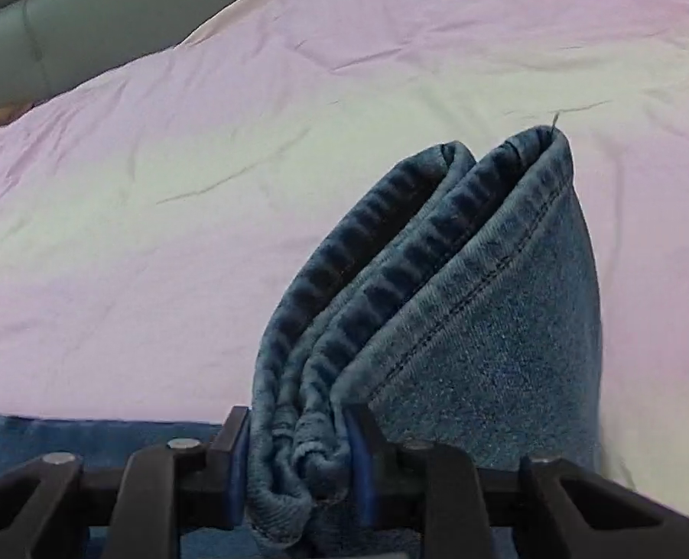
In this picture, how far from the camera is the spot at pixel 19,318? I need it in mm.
Its depth is about 631 millimeters.
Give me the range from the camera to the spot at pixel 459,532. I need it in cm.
Around 7.0 centimeters.
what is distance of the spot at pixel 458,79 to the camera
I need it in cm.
Its depth is about 60.6 centimeters.
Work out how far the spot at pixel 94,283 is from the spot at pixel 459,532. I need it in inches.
Somewhere around 24.9 inches.
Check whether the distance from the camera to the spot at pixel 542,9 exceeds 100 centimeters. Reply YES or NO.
NO.
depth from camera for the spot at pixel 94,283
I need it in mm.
Depth: 621 millimeters.
